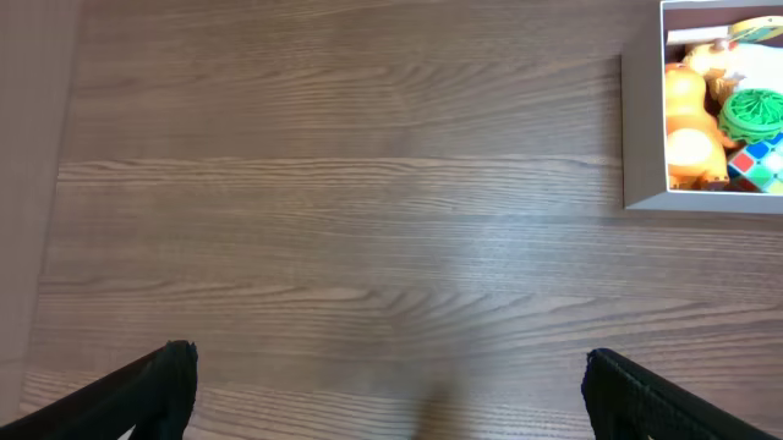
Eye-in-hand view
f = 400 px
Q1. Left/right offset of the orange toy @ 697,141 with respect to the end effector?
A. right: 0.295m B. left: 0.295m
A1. A

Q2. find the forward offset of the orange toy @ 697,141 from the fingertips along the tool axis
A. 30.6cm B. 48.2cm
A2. A

